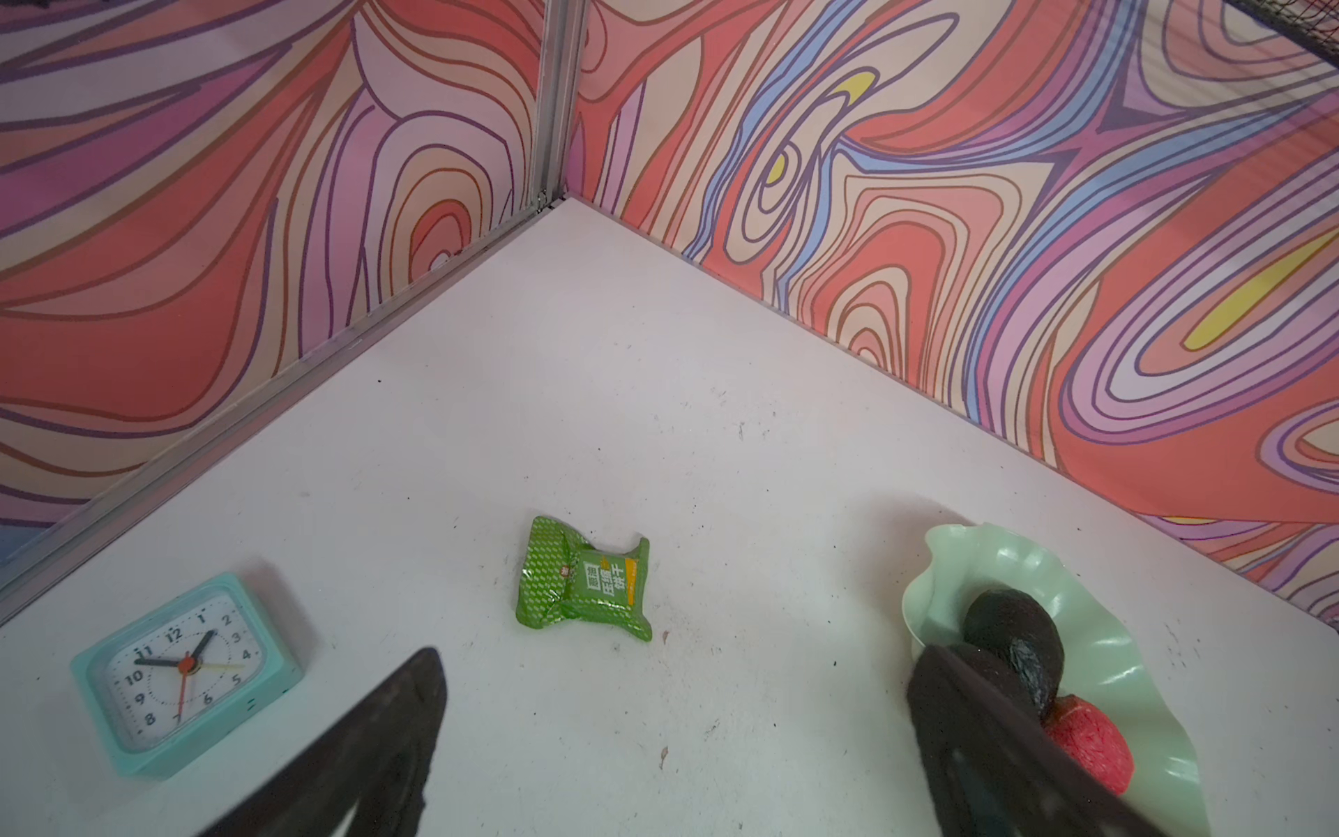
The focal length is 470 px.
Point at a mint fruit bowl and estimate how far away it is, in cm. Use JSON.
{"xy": [983, 559], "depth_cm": 40.0}
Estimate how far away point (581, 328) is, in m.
0.469
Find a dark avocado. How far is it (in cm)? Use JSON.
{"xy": [1006, 623], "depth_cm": 36.4}
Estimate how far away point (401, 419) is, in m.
0.351
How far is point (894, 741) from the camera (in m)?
0.330
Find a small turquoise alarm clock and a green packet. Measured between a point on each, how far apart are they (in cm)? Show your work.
Small turquoise alarm clock: pixel (197, 664), depth: about 21.8 cm
Green packet: pixel (579, 582), depth: about 30.5 cm
Gap in the image plane: about 16.1 cm
Depth gap = 30.5 - 21.8 = 8.7 cm
Distance = sqrt(gap in the image plane^2 + depth gap^2) = sqrt(16.1^2 + 8.7^2) = 18.3 cm
